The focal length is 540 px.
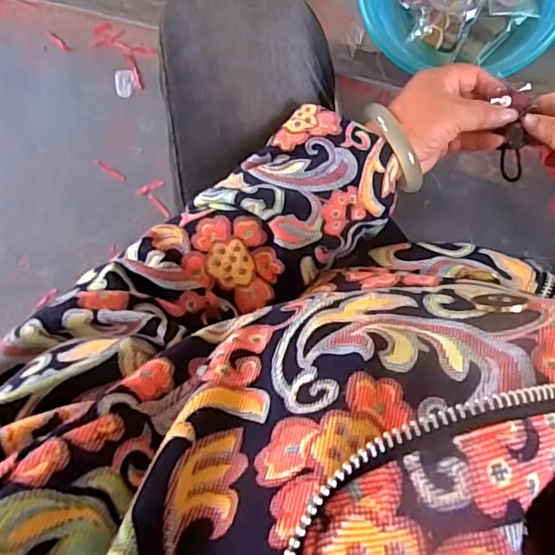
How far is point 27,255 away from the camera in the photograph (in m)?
1.013

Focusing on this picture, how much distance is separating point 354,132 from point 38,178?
0.776m

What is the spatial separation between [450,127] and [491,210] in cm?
44.2

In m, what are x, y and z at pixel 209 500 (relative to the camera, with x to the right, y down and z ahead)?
(-0.020, 0.071, 0.194)

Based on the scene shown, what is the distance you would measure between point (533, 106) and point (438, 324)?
26.6 centimetres

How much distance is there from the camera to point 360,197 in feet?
1.235

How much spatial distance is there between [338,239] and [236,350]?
0.491ft

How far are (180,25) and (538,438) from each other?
0.375 m

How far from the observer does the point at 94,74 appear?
0.939 meters

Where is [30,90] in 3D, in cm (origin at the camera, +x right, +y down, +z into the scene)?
(-42.7, -34.0, 98.7)

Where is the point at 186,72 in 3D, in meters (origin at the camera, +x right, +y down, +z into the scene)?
(-0.065, -0.157, 0.401)

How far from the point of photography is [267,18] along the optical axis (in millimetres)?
392

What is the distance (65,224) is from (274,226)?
73.2cm

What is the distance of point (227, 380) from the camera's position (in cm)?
23.2

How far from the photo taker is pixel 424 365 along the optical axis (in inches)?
8.49

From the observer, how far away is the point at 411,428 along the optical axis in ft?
0.471

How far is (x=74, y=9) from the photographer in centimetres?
90.8

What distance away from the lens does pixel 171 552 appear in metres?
0.180
